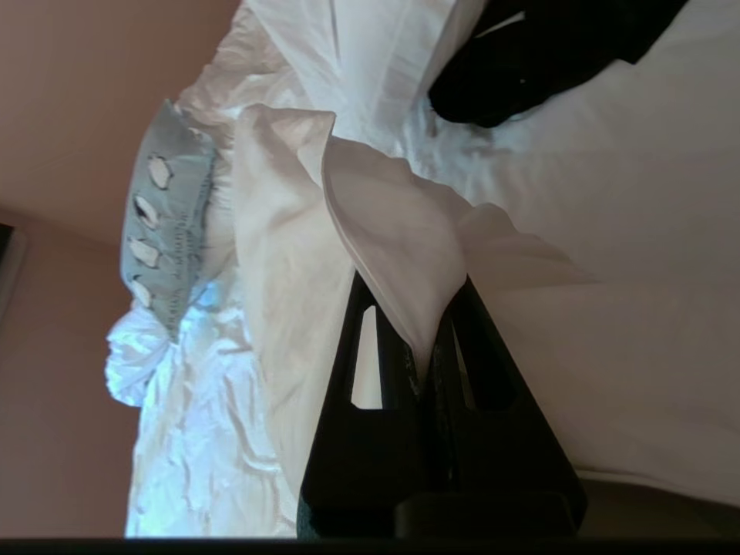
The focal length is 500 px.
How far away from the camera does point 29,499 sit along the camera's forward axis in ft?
6.674

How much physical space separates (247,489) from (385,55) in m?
0.784

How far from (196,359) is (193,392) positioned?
0.093 meters

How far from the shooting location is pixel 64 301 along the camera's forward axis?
2.601 meters

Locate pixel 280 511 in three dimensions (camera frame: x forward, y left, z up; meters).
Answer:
(0.810, 0.147, -0.384)

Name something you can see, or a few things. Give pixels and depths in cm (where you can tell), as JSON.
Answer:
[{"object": "penguin pillow", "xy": [166, 223], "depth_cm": 122.5}, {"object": "white cloth", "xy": [387, 231]}]

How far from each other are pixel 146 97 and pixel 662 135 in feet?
7.816

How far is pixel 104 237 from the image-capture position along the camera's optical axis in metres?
2.918

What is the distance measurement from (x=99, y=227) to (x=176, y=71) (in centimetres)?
111.8

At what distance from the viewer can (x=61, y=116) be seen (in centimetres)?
229.4

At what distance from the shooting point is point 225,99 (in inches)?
43.77

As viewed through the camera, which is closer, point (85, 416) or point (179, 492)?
point (179, 492)

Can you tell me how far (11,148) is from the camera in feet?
7.760

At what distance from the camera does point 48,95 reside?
86.83 inches

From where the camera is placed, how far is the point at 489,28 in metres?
0.576

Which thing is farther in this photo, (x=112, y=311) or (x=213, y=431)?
(x=112, y=311)

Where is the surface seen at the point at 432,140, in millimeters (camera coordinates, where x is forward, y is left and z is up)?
(723, -91, 200)

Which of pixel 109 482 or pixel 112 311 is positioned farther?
pixel 112 311
